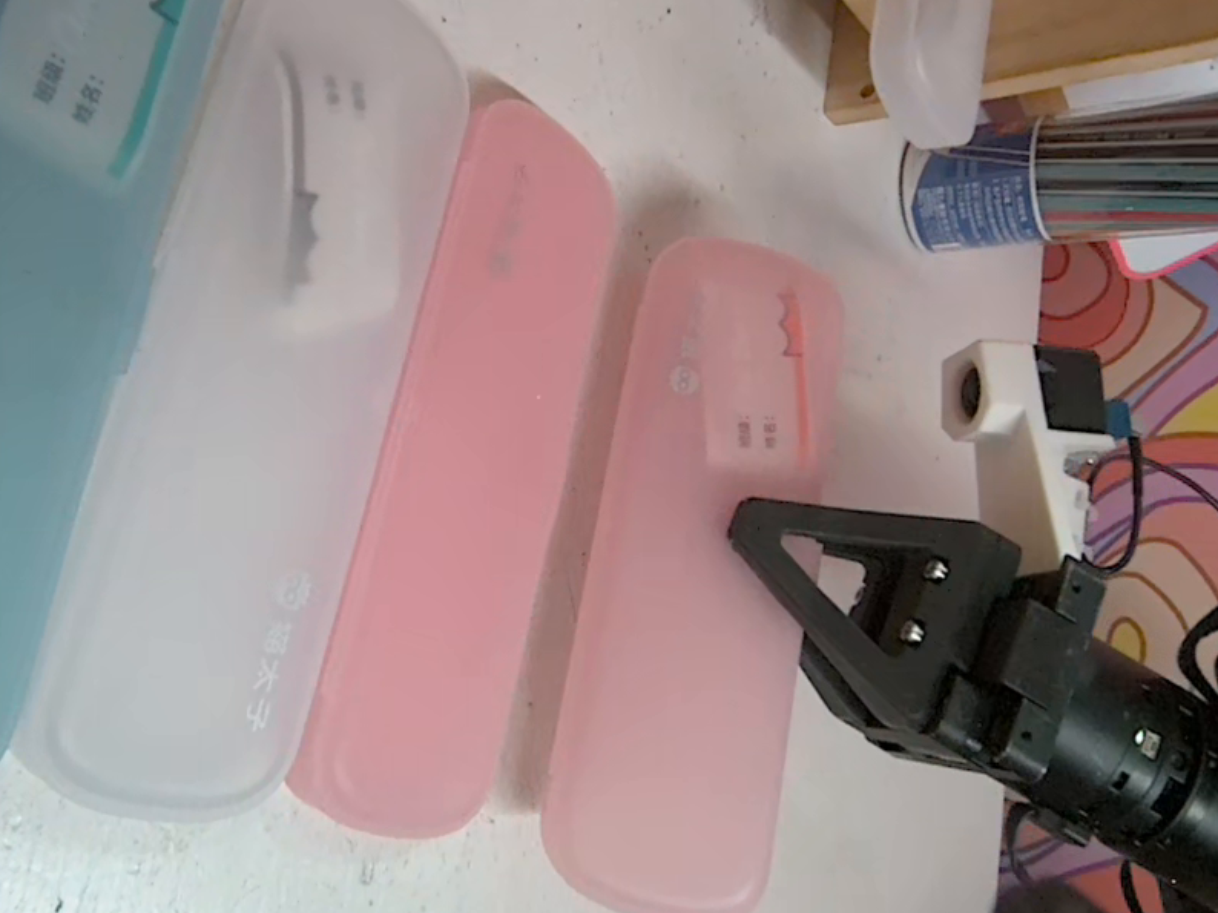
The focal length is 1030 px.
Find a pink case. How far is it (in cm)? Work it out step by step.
Location: (467, 490)
Opposite edges: (376, 833), (568, 133)
Span in the image = √((568 − 376)² + (833 − 133)²) = 726 px
Real span ≈ 21.6 cm
Depth = focal length × real span / span in the image = 1030 × 21.6 / 726 = 30.6 cm
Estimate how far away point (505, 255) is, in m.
0.33
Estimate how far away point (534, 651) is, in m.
0.36
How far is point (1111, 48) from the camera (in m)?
0.43
